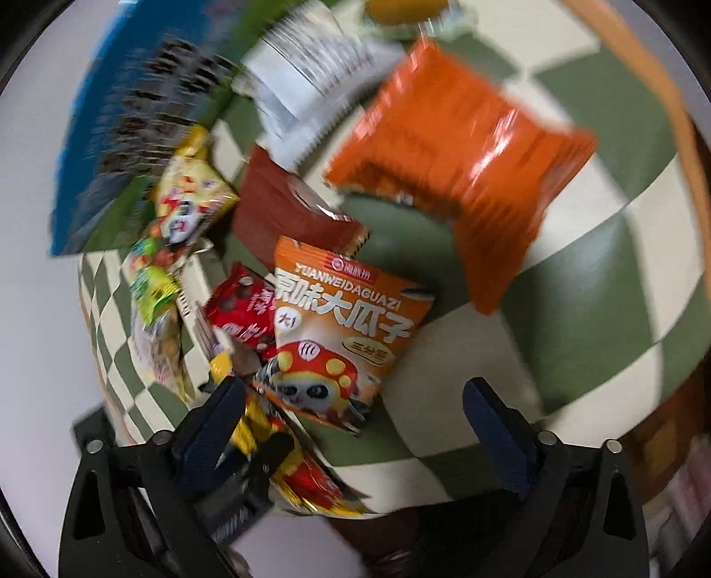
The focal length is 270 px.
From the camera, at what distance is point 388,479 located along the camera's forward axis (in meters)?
0.185

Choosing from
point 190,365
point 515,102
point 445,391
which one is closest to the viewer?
point 515,102

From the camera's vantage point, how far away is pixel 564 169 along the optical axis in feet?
0.324

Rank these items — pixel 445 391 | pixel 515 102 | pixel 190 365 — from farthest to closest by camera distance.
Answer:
pixel 190 365 → pixel 445 391 → pixel 515 102

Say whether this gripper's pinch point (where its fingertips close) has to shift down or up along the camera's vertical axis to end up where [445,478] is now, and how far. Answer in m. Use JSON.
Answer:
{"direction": "down", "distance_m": 0.095}

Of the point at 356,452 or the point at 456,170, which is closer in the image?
the point at 456,170

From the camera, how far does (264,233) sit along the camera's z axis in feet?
0.591

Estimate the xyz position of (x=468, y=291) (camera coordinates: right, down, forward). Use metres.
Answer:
(0.058, -0.005, 0.132)

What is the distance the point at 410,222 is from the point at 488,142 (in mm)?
64

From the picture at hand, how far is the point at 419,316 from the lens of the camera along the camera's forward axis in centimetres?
15.0

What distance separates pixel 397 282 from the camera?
146 mm

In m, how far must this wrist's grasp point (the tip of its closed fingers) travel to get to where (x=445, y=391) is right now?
0.064

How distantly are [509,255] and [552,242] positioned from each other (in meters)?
0.030

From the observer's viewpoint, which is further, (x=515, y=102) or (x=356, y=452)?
(x=356, y=452)

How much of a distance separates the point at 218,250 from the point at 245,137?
0.324ft

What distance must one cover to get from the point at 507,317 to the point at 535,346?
2.5 centimetres

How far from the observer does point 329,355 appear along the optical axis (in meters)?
0.162

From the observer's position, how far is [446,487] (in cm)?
16.4

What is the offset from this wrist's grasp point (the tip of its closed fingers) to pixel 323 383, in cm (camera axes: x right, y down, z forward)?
(-2.1, 1.7, 3.8)

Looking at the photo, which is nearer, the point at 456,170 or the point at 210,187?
the point at 456,170

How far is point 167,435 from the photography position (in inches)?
2.68

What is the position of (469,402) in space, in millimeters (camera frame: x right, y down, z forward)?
(48, 43, 103)

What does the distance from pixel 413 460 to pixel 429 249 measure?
148 mm

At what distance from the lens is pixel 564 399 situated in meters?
0.121

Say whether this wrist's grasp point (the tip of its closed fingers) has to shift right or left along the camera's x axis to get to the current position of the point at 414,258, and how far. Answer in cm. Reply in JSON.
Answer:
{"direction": "right", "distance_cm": 3.2}

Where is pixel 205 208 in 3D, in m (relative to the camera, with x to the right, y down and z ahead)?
(-0.117, -0.072, 0.183)

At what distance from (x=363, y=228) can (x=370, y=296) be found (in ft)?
0.136
